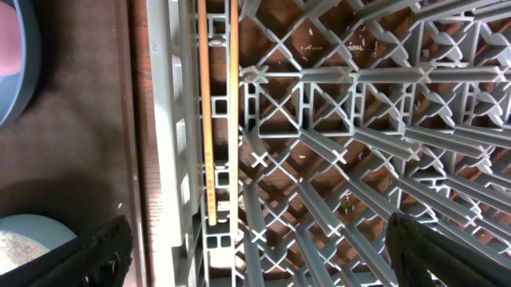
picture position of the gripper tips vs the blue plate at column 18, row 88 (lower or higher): lower
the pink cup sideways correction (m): 0.192 to the left
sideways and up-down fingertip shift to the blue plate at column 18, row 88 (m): 0.161 to the left; 0.032 up
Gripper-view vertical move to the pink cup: up
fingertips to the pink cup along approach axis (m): 0.144
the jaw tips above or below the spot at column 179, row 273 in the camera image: above
